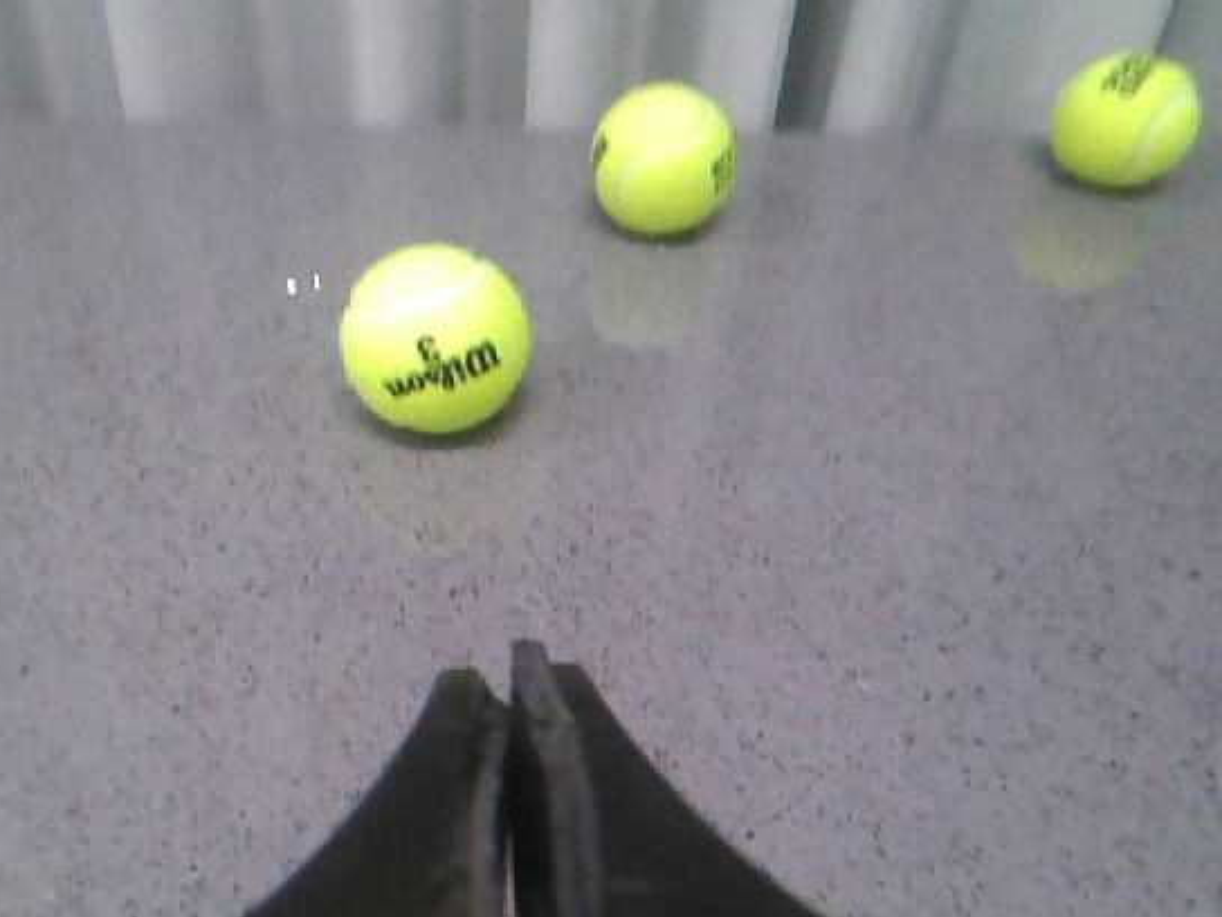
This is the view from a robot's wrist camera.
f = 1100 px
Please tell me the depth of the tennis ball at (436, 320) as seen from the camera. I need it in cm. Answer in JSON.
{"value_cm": 37.7}

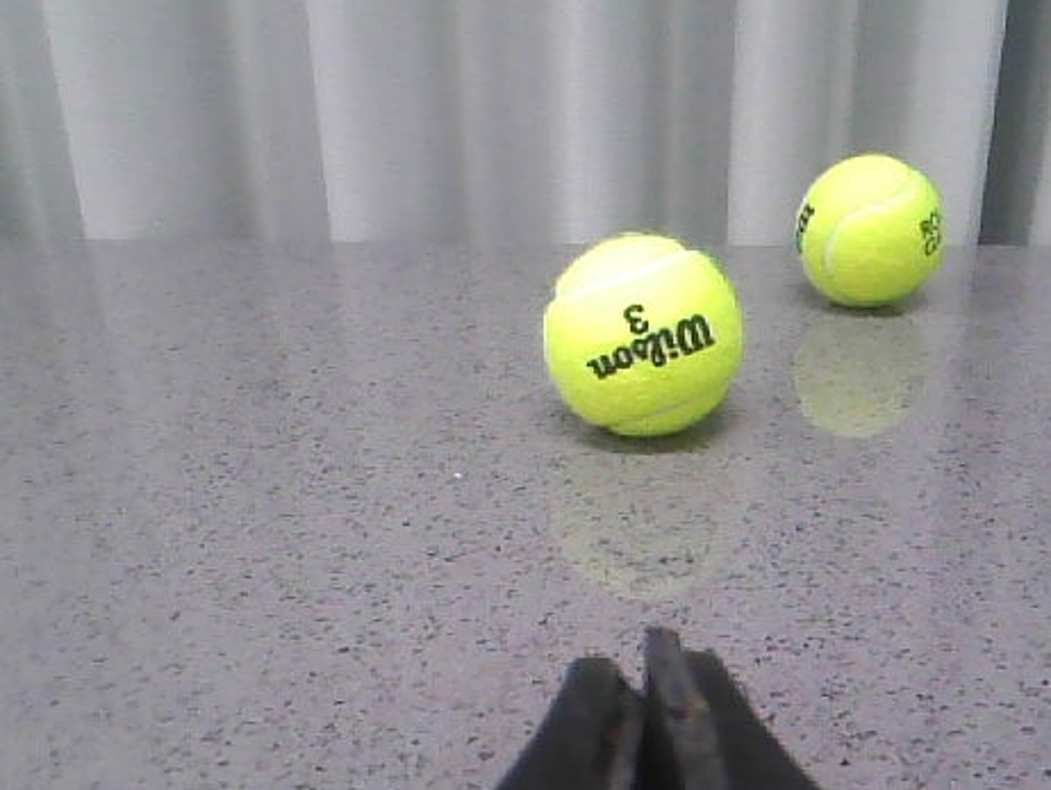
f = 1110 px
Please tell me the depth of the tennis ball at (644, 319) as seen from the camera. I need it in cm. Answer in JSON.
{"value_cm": 35.8}

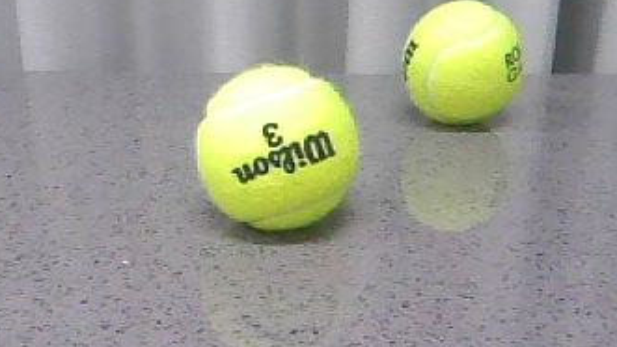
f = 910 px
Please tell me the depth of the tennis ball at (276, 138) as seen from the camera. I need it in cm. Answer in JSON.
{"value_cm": 36.0}

